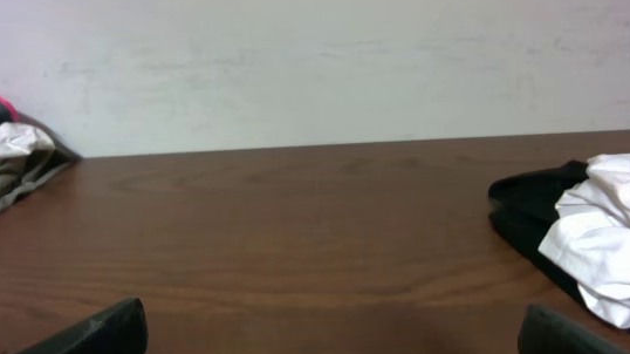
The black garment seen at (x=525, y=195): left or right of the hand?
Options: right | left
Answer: right
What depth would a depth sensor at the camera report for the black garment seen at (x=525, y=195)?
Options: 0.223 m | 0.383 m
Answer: 0.383 m
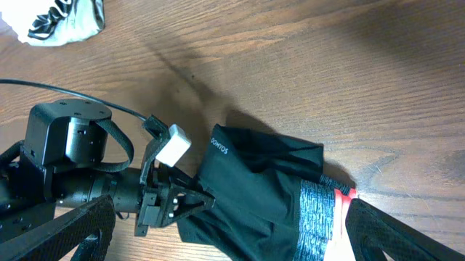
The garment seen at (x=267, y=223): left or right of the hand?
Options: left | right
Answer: right
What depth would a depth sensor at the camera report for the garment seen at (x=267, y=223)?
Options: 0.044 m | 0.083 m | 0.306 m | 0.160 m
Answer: 0.306 m
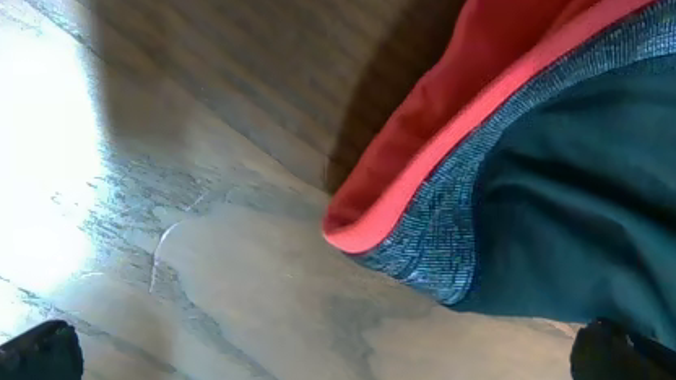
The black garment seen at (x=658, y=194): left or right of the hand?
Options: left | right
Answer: right
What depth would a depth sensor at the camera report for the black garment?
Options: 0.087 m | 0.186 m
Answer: 0.186 m
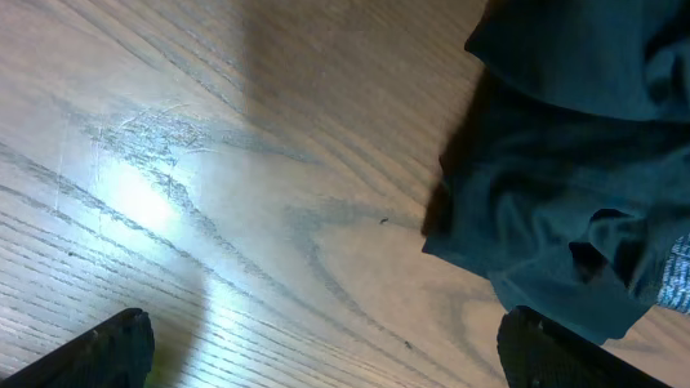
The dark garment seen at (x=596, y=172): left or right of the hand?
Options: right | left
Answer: right
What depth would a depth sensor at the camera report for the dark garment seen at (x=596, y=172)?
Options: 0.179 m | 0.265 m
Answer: 0.179 m
